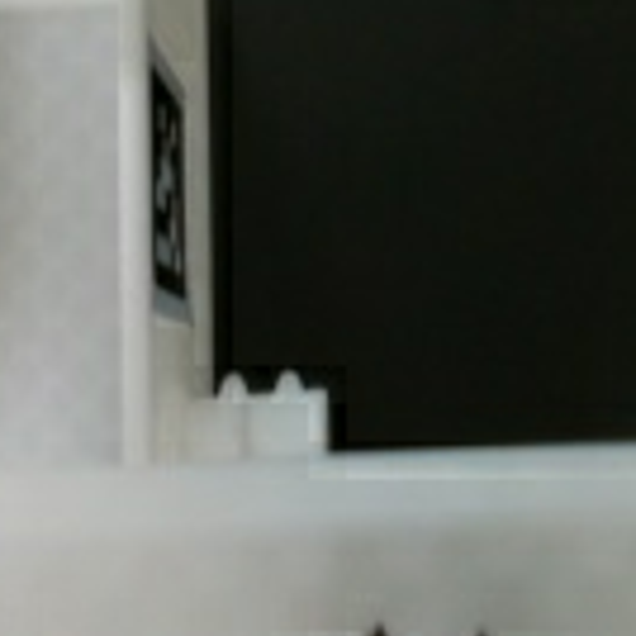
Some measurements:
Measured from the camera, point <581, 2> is 16cm away.
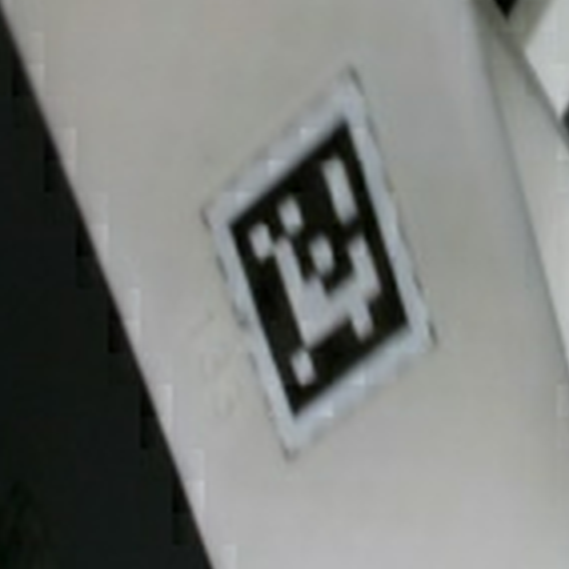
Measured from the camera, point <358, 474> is 10cm away.
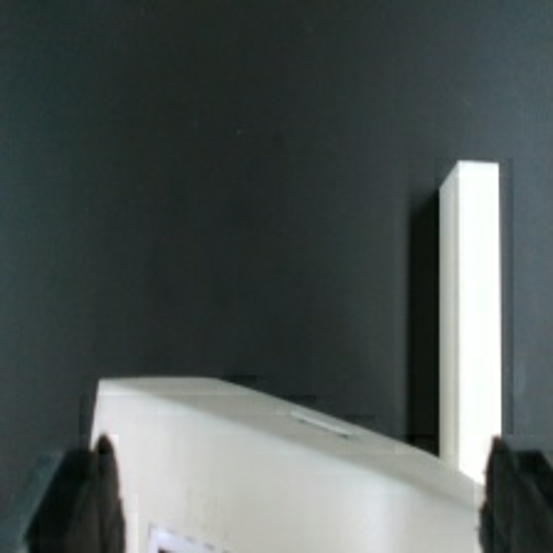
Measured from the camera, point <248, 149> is 24cm away.
